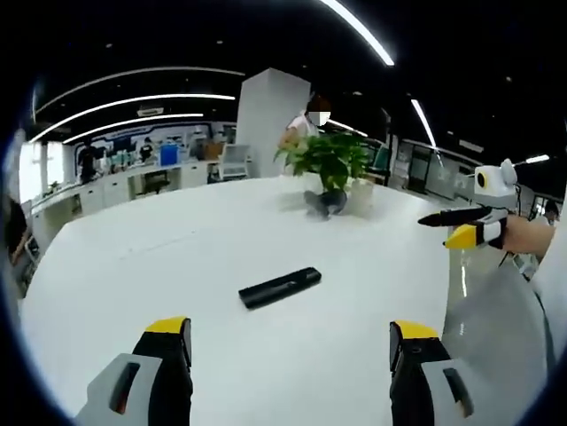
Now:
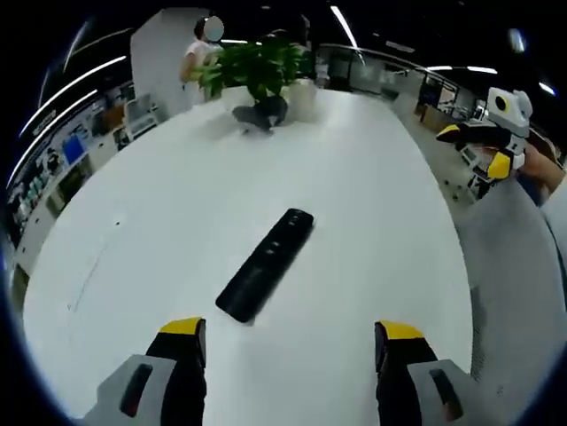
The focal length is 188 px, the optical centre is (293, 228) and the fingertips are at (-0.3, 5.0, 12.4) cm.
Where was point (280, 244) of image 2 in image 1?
[295, 283]
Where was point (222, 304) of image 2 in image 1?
[243, 294]
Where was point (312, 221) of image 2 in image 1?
[320, 278]
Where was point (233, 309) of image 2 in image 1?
[248, 298]
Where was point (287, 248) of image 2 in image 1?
[294, 288]
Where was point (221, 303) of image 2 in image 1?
[242, 293]
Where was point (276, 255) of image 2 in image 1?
[287, 287]
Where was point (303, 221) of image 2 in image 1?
[314, 275]
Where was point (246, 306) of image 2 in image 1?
[256, 300]
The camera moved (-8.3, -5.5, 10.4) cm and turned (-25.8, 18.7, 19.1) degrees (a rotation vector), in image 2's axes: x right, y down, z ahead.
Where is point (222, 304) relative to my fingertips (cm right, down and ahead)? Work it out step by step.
Same point in image 1: (243, 294)
Lens distortion: significant, but it mostly cancels in the depth
With the camera's turn undone = (243, 294) rotated by (25.8, -18.7, -19.1) degrees = (189, 234)
Parallax in y = 234 - 304 = -70 px
Pixels from centre = 234 - 228 = 6 px
Depth = (focal length × move down - pixels from centre × move ahead) / parallax = (188 × (-5.5) - 6 × 10.4) / (-70) = (-1034 - 62.4) / (-70) = -1096.4 / (-70) = 15.7 cm
Right of the camera ≈ -6.6 cm
Down from the camera ≈ 7.1 cm
From the fingertips = (right, down, depth) - fingertips = (-6.6, 7.1, 15.7) - (-0.3, 5.0, 12.4) = (-6.3, 2.1, 3.3) cm
Between the fingers? no
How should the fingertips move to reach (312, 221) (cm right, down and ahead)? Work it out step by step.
Same point in image 1: (320, 278)
Lens distortion: small
With the camera's turn undone = (320, 278) rotated by (25.8, -18.7, -19.1) degrees = (259, 191)
Parallax in x = 259 - 312 = -53 px
Pixels from centre = 259 - 293 = -34 px
Depth = (focal length × move right - pixels from centre × move ahead) / parallax = (188 × (-8.3) - (-34) × 10.4) / (-53) = (-1560.4 - (-353.6)) / (-53) = -1206.8 / (-53) = 22.8 cm
Right of the camera = (x - centre x) × depth / focal length = (312 - 293) × 22.8 / 188 = 2.3 cm
Down from the camera = (y - centre y) × depth / focal length = (221 - 228) × 22.8 / 188 = -0.8 cm
From the fingertips = (right, down, depth) - fingertips = (2.3, -0.8, 22.8) - (-0.3, 5.0, 12.4) = (2.6, -5.8, 10.4) cm
Between the fingers? no
